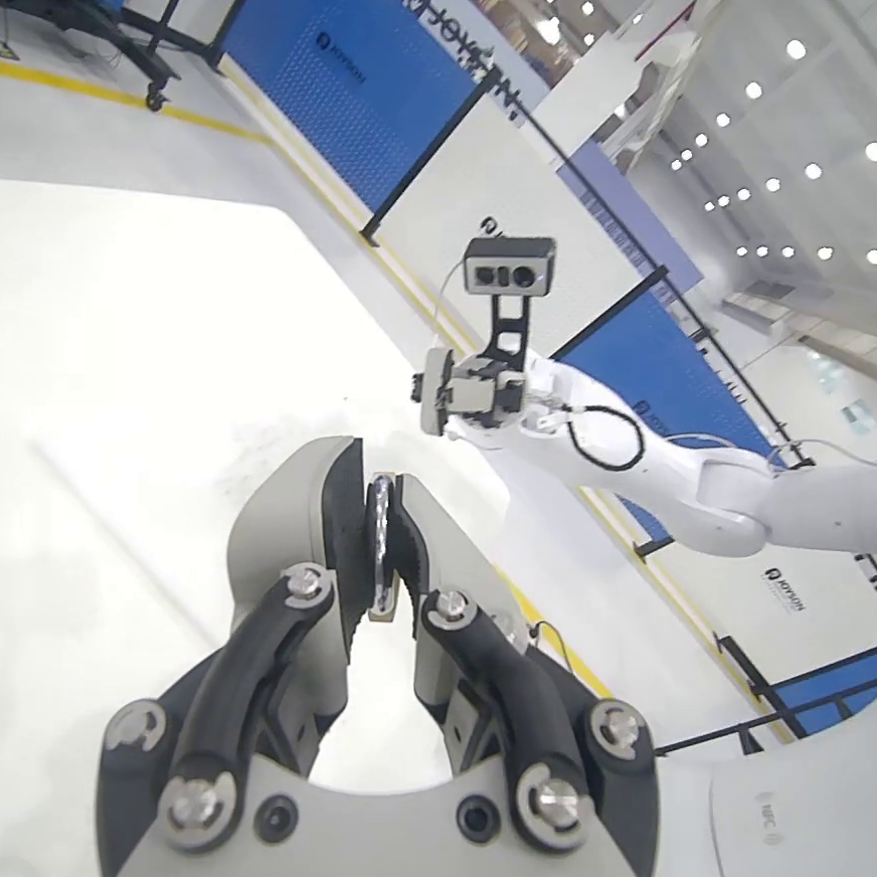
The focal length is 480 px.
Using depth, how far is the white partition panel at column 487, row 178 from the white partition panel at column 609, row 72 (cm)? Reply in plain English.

Roughly 286.6 cm.

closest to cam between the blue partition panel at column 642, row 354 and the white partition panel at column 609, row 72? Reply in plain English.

The nearer one is the blue partition panel.

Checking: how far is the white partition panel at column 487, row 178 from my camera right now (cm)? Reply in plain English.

Somewhere near 267.8 cm.

